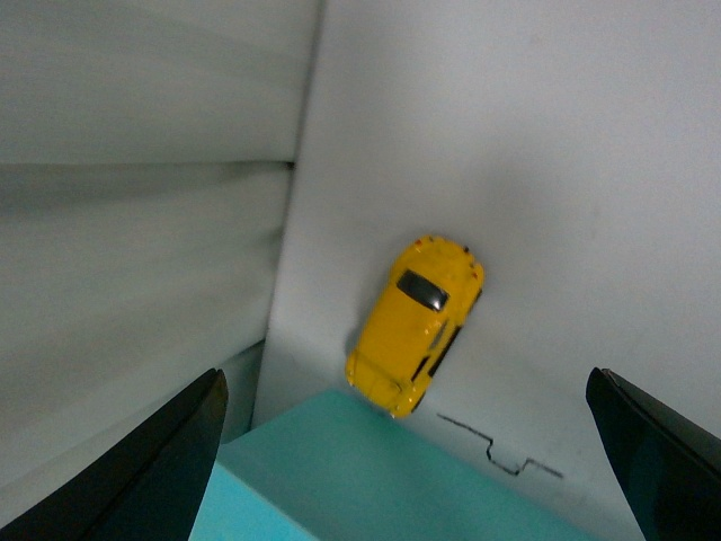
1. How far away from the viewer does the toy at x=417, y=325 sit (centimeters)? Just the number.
21.4
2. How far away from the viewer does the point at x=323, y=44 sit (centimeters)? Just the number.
24.6
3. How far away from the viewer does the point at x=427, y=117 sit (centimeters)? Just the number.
22.8
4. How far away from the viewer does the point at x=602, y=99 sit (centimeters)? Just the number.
19.0
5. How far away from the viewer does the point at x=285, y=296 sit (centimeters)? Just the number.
29.9
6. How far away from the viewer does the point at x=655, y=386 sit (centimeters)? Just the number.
20.1
